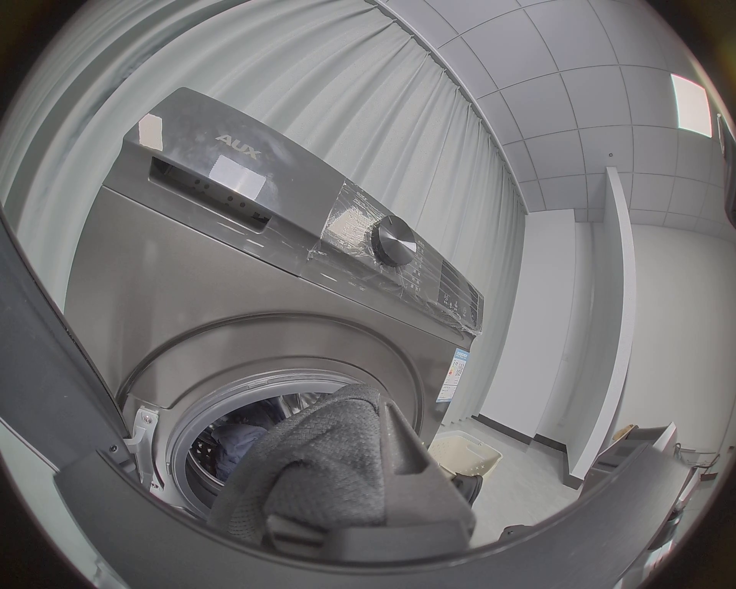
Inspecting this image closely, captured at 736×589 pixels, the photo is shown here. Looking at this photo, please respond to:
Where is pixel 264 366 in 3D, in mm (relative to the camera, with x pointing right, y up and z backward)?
(-103, -73, -178)

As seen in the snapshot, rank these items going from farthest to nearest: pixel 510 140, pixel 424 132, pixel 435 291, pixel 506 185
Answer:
pixel 506 185, pixel 510 140, pixel 424 132, pixel 435 291

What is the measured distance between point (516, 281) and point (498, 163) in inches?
54.55

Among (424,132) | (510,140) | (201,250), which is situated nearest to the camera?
(201,250)

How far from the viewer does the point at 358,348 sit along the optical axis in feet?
0.774

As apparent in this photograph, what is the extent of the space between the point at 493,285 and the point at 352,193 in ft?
6.145

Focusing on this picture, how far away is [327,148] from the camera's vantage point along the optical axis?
73.1 cm

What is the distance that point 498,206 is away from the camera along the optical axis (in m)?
1.652

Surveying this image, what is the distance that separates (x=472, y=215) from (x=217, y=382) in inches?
65.72

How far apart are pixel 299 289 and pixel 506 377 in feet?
8.413

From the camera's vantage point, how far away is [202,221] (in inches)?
5.01

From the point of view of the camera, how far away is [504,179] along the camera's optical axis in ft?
5.832

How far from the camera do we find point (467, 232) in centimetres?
131.0

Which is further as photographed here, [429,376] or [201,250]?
[429,376]

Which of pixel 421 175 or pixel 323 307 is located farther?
pixel 421 175

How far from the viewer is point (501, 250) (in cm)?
172.9

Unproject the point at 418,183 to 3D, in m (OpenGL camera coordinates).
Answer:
(0.281, 0.609, -1.007)

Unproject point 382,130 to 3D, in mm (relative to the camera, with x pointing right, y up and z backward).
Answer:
(77, 843, -851)

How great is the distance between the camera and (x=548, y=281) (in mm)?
1883

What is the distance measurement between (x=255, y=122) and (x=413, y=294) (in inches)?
10.29

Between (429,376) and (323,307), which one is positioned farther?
(429,376)

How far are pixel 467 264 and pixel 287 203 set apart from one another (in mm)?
1427

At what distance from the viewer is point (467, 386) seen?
161.9 cm
